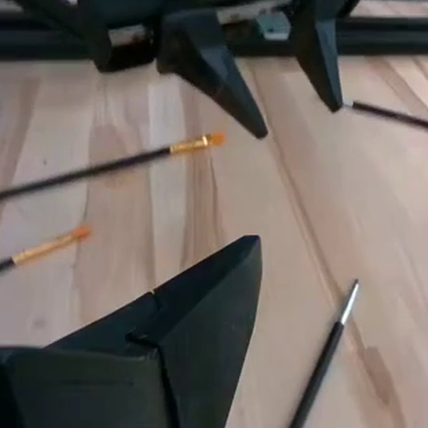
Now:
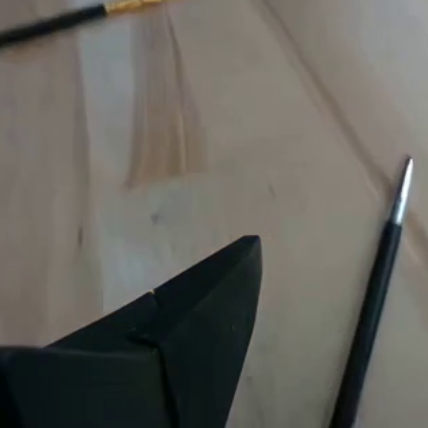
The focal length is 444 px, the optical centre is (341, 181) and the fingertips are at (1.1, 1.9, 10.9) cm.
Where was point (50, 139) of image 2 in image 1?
[131, 244]
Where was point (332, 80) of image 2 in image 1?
[315, 217]
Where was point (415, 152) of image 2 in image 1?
[361, 276]
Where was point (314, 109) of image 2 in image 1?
[300, 237]
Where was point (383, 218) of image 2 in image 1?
[334, 319]
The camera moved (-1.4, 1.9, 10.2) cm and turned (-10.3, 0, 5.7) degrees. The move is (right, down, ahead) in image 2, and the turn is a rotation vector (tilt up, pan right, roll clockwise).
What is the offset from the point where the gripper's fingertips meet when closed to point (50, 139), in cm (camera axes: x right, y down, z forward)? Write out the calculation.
Match in image 1: (131, 244)
Lens distortion: small
With the camera's turn undone = (131, 244) rotated by (10.3, 0, -5.7) degrees = (137, 184)
Shift in x = 137 − 50 = 87 px
Pixels from centre = 137 − 341 = -204 px
Depth = (focal length × move right − pixels from centre × move ahead) / shift = (444 × (-1.4) − (-204) × 10.2) / 87 = (-621.6 − (-2080.8)) / 87 = 1459.2 / 87 = 16.8 cm
Right of the camera = (x − centre x) × depth / focal length = (50 − 341) × 16.8 / 444 = -11.0 cm
Down from the camera = (y − centre y) × depth / focal length = (139 − 181) × 16.8 / 444 = -1.6 cm
Offset = (right, down, depth) − fingertips = (-11.0, -1.6, 16.8) − (1.1, 1.9, 10.9) = (-12.1, -3.5, 5.9) cm
Between the fingers? no
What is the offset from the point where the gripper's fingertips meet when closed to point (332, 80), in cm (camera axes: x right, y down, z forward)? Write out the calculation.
Match in image 1: (315, 217)
Lens distortion: small
With the camera's turn undone = (315, 217) rotated by (10.3, 0, -5.7) degrees = (315, 140)
Shift in y = 140 − 80 = 60 px
Pixels from centre = 140 − 181 = -41 px
Depth = (focal length × move down − pixels from centre × move ahead) / shift = (444 × 1.9 − (-41) × 10.2) / 60 = (843.6 − (-418.2)) / 60 = 1261.8 / 60 = 21.0 cm
Right of the camera = (x − centre x) × depth / focal length = (332 − 341) × 21.0 / 444 = -0.4 cm
Down from the camera = (y − centre y) × depth / focal length = (80 − 181) × 21.0 / 444 = -4.8 cm
Offset = (right, down, depth) − fingertips = (-0.4, -4.8, 21.0) − (1.1, 1.9, 10.9) = (-1.5, -6.7, 10.1) cm
Between the fingers? no
